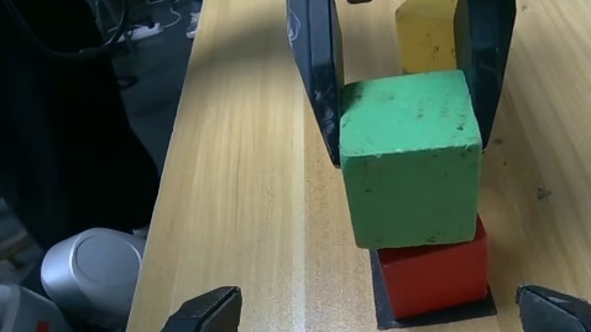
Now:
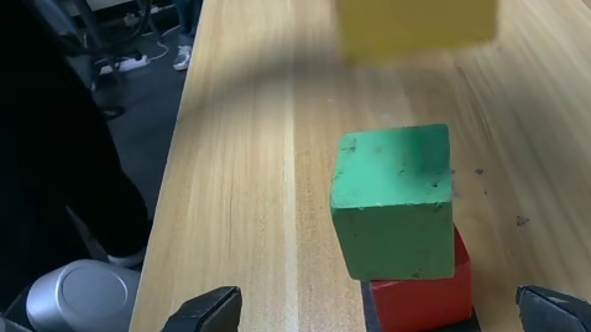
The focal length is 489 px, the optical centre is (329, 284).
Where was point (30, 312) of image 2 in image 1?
[44, 280]
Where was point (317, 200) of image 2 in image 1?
[326, 170]
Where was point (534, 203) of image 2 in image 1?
[557, 175]
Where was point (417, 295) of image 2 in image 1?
[428, 272]
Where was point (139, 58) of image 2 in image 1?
[151, 26]
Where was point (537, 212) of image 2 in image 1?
[560, 184]
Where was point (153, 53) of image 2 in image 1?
[166, 21]
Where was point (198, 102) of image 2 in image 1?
[206, 67]
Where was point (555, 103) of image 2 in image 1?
[584, 66]
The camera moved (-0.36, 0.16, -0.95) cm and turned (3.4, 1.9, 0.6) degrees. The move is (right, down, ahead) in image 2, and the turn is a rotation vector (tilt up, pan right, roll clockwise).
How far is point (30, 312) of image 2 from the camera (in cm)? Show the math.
Same point in image 1: (44, 280)
Lens distortion: small
With the camera's turn undone = (44, 280) rotated by (-3.4, -1.9, -0.6) degrees = (22, 312)
Disparity in x = 22 - 30 = -8 px, too small to triangulate
Depth by eye ~ 42.8 cm
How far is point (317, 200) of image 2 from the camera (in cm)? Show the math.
Same point in image 1: (326, 170)
Lens distortion: small
With the camera's turn undone = (326, 170) rotated by (-3.4, -1.9, -0.6) degrees = (309, 200)
Disparity in x = 309 - 317 = -8 px, too small to triangulate
Depth by eye ~ 28.6 cm
